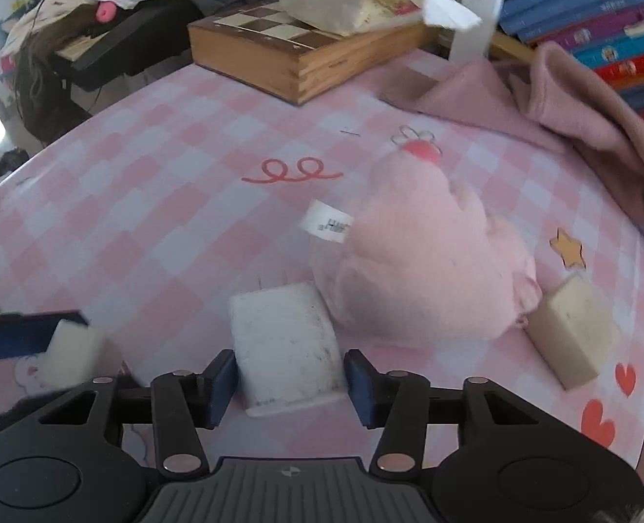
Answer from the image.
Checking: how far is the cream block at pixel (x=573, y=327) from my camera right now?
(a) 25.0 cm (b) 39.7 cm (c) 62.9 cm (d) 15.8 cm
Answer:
d
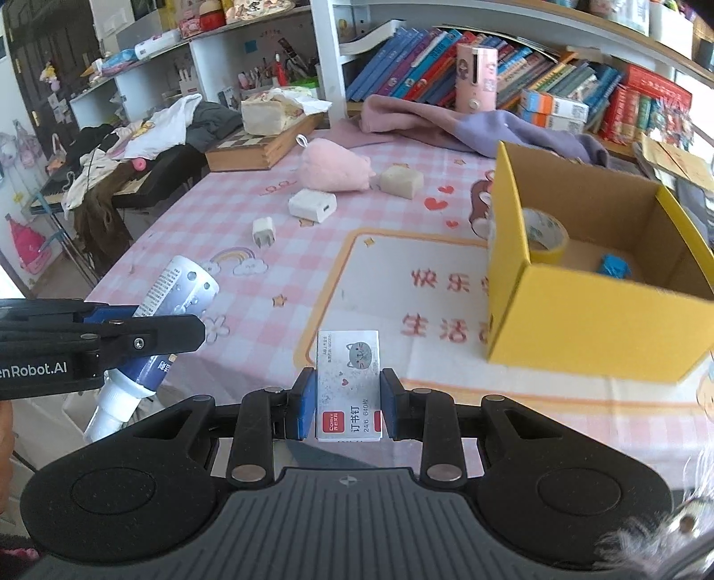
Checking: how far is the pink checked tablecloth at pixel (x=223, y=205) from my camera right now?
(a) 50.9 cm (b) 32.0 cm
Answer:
a
